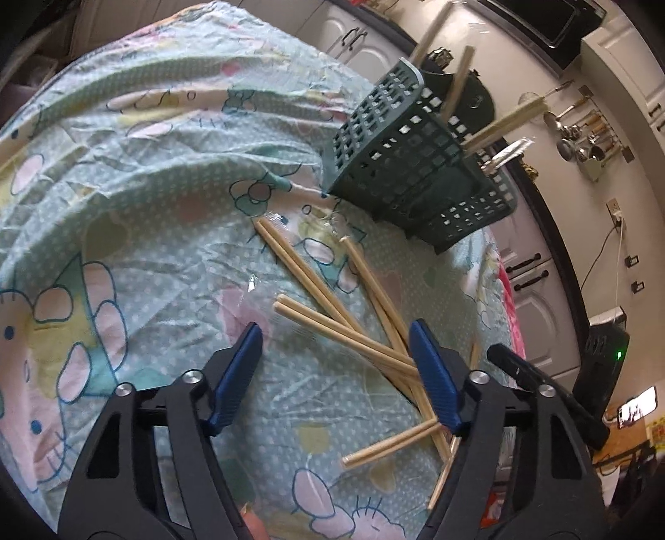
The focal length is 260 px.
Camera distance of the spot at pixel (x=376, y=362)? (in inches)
6.2 inches.
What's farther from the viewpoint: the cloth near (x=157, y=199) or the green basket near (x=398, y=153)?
The green basket.
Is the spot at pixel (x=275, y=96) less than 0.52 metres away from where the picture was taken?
Yes.
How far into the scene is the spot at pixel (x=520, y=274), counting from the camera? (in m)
0.630 metres.
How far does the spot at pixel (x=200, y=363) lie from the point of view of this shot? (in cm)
9.9 centimetres.
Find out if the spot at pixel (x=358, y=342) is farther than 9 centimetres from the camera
Yes.
